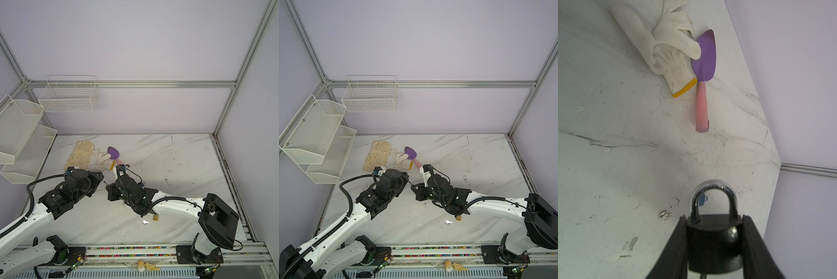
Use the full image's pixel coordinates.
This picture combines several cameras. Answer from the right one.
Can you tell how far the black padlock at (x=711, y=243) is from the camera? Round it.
roughly 8 centimeters
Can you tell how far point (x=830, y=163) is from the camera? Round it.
roughly 66 centimeters
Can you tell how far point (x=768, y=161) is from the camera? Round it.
roughly 67 centimeters
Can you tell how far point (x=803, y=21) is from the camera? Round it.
roughly 36 centimeters
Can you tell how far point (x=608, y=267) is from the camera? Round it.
roughly 24 centimeters
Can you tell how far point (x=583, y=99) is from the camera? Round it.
roughly 21 centimeters
